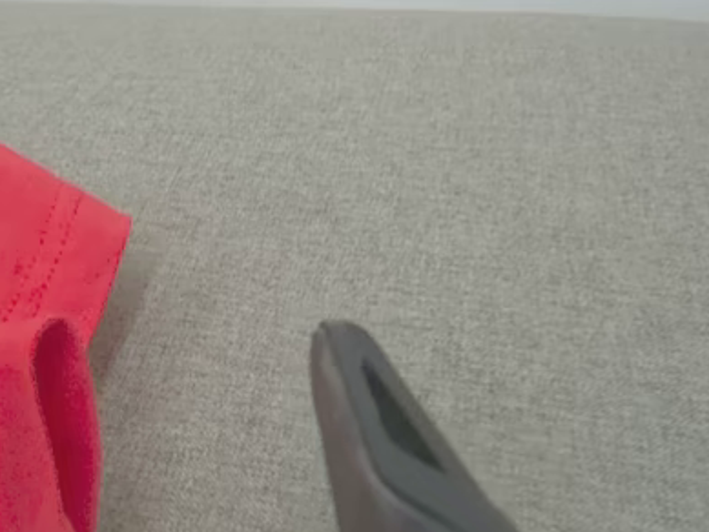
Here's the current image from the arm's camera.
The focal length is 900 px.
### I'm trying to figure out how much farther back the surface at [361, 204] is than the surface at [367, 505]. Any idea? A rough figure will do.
6 inches

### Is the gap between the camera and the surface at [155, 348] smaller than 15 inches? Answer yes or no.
yes

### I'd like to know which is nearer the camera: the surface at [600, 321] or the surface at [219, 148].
the surface at [600, 321]

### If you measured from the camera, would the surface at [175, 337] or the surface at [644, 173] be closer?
the surface at [175, 337]

